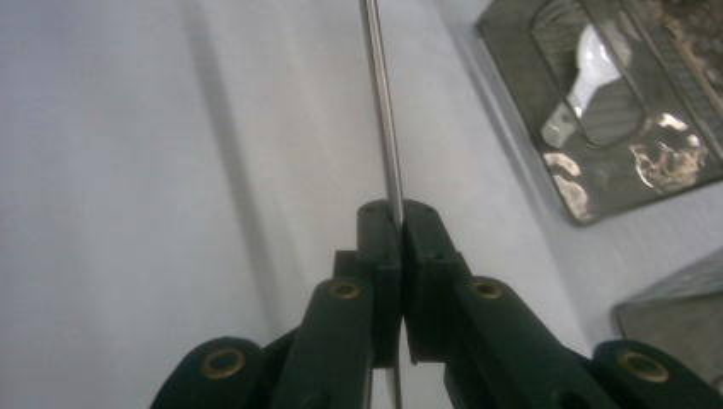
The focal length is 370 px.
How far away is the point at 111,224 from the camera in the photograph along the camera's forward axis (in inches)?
5.09

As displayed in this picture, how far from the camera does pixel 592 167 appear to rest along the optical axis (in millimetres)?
194

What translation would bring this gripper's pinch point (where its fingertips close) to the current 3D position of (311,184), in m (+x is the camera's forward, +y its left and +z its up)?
(0.050, 0.031, 0.015)

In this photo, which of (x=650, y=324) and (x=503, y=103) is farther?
(x=503, y=103)

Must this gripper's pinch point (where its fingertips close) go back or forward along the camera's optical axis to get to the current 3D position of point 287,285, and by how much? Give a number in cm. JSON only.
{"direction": "forward", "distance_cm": 3.2}

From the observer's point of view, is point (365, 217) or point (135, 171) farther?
point (135, 171)

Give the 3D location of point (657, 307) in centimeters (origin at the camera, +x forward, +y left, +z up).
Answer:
(18.0, -14.5, -5.1)

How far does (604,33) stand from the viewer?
0.18 m

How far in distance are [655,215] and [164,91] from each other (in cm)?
30.2

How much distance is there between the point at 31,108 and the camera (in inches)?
5.23

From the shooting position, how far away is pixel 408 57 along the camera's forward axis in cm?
21.3

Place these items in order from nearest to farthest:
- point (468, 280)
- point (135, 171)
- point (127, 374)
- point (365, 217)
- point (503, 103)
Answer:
point (468, 280), point (365, 217), point (127, 374), point (135, 171), point (503, 103)

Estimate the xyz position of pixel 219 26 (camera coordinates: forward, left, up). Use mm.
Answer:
(174, 67, 84)

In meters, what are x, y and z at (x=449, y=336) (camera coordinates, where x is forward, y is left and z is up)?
(0.074, -0.018, -0.026)

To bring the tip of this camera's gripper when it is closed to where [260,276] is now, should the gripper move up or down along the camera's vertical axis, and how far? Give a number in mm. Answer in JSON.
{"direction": "down", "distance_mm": 21}

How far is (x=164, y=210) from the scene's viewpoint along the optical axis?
0.450 ft

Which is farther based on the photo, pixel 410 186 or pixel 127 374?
pixel 410 186

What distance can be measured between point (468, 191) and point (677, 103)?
3.72 inches

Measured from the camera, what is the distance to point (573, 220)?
0.21 metres

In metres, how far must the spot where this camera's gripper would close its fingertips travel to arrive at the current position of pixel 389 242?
0.03

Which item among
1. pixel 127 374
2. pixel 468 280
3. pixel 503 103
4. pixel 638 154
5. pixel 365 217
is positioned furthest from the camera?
pixel 503 103

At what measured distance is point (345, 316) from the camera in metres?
0.06

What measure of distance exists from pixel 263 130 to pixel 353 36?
0.08m

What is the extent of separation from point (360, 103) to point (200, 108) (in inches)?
2.99

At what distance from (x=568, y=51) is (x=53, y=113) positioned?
0.23m

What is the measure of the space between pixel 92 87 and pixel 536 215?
21.9 cm

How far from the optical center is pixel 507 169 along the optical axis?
0.21 m
